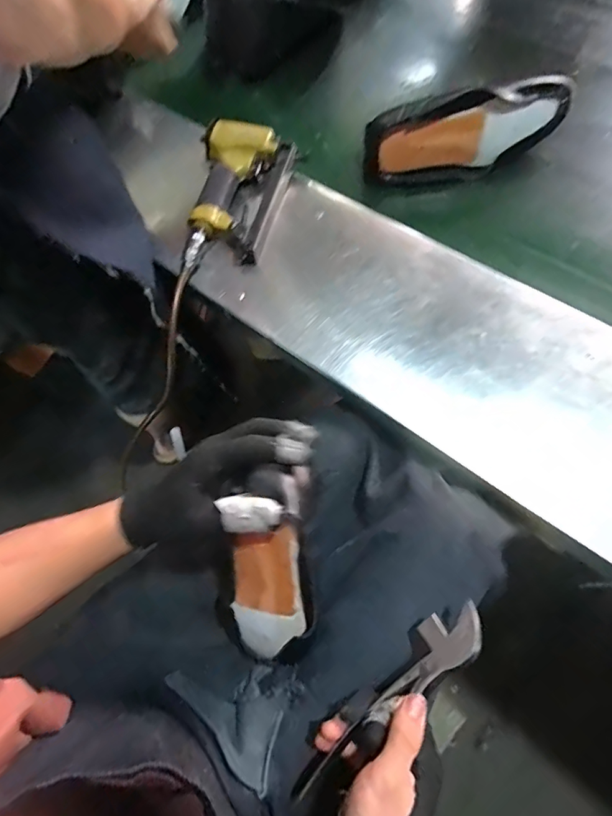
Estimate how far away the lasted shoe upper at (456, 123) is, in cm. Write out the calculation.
Edge pixels: (363, 154), (567, 112)
True span ≈ 28.1 cm
Span in the image = sqrt((567 - 363)^2 + (154 - 112)^2) = 208 px
Focal length ≈ 460 px
Distance from the camera = focal length * true span / span in the image = 460 * 28.1 / 208 = 62.1 cm
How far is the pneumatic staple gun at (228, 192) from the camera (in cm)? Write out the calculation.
Edge pixels: (220, 118), (194, 266)
True span ≈ 19.7 cm
Span in the image = sqrt((220 - 194)^2 + (266 - 118)^2) = 150 px
Distance from the camera = focal length * true span / span in the image = 460 * 19.7 / 150 = 60.4 cm
